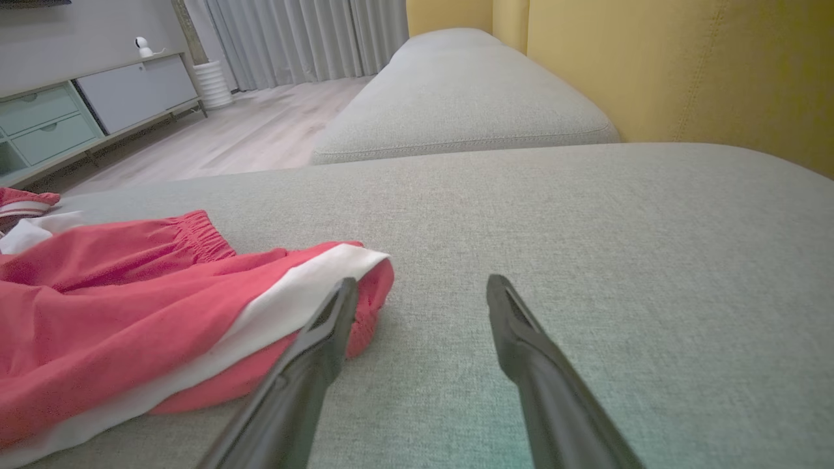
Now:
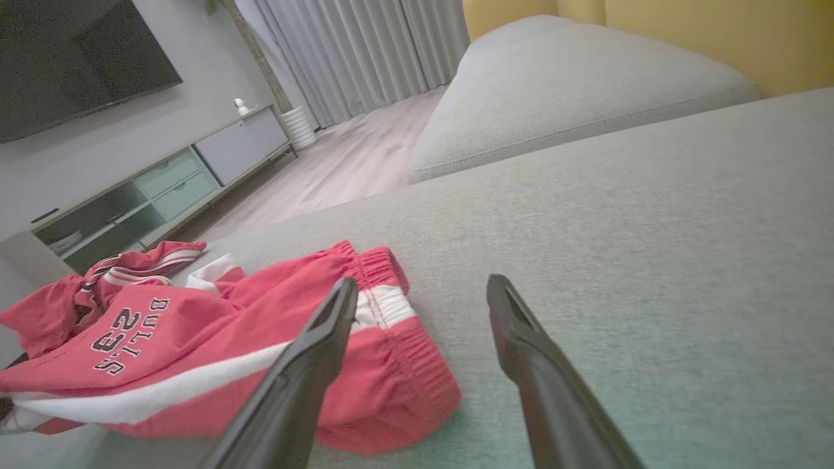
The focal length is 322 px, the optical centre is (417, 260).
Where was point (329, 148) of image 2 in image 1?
[245, 114]
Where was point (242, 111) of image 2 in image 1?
[144, 52]
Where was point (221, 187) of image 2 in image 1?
[105, 136]
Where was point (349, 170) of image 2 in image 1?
[264, 142]
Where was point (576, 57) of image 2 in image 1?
[488, 76]
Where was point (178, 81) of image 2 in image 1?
[66, 1]
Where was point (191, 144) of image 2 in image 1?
[72, 79]
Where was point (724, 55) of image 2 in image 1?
[601, 101]
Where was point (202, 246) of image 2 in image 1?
[54, 200]
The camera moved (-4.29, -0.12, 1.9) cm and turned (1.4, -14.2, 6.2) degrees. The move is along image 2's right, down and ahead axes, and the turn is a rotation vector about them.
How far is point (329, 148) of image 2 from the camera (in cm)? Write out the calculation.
Same point in image 1: (245, 114)
Lens distortion: small
Corrected for the turn = (245, 114) rotated by (-1.4, 14.2, -6.2) degrees = (326, 150)
Parallax in x = 326 − 329 = -3 px, too small to triangulate
Depth ≈ 277.0 cm
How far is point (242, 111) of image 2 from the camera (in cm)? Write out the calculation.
Same point in image 1: (144, 52)
Lens distortion: too large to triangulate
Depth ≈ 259.5 cm
